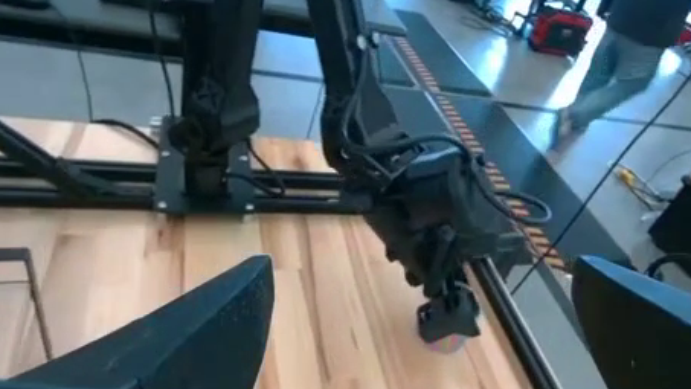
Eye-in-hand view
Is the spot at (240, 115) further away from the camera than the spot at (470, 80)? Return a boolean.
False

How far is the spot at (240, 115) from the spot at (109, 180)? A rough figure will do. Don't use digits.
Nine inches.

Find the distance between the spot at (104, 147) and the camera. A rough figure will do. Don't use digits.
Twenty-eight inches.

